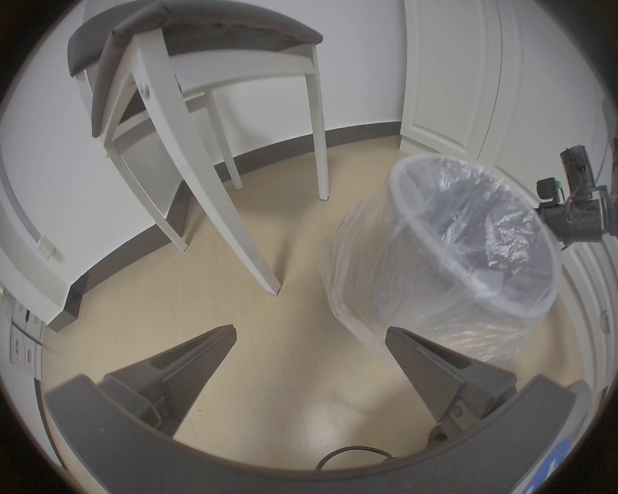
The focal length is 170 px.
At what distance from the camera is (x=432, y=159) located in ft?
0.568

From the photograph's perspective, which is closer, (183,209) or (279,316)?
(279,316)

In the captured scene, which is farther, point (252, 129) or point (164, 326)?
point (252, 129)

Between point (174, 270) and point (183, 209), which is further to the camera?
point (183, 209)

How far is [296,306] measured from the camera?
33.0cm

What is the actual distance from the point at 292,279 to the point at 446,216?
32.0cm

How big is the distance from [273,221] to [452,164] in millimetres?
446

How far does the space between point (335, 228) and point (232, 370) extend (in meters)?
0.411

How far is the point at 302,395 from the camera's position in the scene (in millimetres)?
227

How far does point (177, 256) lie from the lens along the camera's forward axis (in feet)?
1.500

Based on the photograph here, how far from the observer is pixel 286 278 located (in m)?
0.372

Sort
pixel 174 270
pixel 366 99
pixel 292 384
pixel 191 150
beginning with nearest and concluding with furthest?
pixel 191 150 → pixel 292 384 → pixel 174 270 → pixel 366 99

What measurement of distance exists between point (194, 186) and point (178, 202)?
1.891ft

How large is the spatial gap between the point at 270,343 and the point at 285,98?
2.828 ft

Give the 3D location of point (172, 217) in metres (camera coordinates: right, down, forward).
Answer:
(-0.475, -0.105, 0.476)

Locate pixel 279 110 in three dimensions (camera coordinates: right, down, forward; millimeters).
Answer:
(-126, -593, 586)

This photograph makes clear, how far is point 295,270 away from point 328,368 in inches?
8.45

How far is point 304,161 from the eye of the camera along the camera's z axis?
2.383 ft

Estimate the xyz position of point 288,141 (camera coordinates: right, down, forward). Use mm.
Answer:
(-94, -501, 704)

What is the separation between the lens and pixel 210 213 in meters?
0.171

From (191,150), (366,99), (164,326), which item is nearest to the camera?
(191,150)

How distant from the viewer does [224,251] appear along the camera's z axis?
1.460 ft

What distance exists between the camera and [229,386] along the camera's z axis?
0.239m
